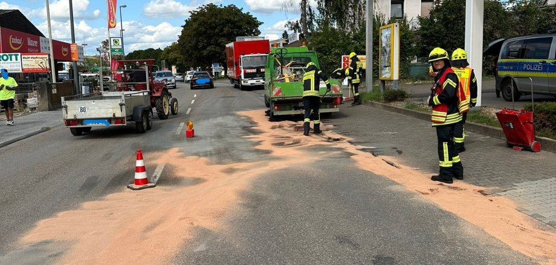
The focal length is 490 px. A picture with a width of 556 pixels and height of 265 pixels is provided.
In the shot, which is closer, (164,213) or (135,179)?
(164,213)

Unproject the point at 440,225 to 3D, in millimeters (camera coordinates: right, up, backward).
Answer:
(1719, -986, -5148)

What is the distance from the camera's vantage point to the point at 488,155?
8578 millimetres

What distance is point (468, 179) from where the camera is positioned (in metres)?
7.11

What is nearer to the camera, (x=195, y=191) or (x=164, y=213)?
(x=164, y=213)

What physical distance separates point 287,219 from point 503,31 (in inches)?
1264

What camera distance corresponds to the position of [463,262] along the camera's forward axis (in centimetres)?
422

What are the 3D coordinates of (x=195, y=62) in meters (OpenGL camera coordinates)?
(-12.44, 10.62, -73.56)

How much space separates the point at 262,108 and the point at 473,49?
31.0 ft

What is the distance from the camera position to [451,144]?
6883 millimetres

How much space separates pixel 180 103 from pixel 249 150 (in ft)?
49.6

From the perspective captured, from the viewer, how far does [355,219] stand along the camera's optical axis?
5.42 metres

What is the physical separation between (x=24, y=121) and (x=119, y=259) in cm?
1608

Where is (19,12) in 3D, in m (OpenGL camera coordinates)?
(-23.90, 11.07, -45.00)

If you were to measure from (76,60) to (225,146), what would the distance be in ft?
58.8

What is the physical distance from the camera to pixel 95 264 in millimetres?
4383

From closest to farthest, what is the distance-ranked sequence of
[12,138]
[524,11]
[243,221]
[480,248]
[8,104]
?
1. [480,248]
2. [243,221]
3. [12,138]
4. [8,104]
5. [524,11]

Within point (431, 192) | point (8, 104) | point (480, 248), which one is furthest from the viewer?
point (8, 104)

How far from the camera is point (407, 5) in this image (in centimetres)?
4069

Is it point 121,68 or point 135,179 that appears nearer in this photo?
point 135,179

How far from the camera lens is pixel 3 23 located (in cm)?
4016

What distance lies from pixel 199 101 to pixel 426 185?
64.7 feet

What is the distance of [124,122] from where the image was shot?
40.5 feet
